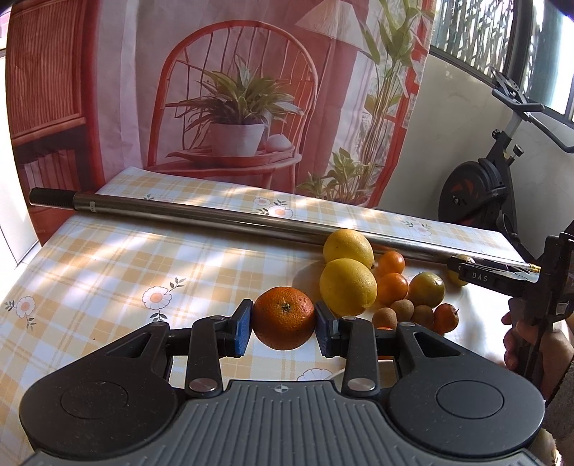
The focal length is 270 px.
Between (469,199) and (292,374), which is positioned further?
(469,199)

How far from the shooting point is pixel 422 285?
0.284 meters

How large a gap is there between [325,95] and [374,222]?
429 millimetres

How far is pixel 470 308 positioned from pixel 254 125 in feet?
1.923

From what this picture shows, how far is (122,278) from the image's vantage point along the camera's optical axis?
0.847 feet

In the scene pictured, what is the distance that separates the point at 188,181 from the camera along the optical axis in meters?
0.460

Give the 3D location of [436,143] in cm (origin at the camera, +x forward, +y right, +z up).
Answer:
(126.3, 87.0, 55.7)

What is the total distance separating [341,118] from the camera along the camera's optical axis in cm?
74.1

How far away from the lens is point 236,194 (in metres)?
0.443

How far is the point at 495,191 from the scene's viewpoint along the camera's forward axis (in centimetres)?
89.9

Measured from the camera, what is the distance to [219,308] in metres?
0.258

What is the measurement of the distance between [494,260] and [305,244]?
0.352 metres

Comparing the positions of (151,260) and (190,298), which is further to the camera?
(151,260)

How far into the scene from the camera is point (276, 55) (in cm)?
51.2

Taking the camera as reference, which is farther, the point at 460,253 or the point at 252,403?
the point at 460,253

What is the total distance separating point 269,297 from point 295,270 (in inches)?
7.14

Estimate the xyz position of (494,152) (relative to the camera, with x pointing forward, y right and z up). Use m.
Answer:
(0.922, 1.005, 0.425)

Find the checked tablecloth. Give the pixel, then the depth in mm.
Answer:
(108, 258), 276 mm

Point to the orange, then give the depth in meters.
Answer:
(284,317), 0.130 meters
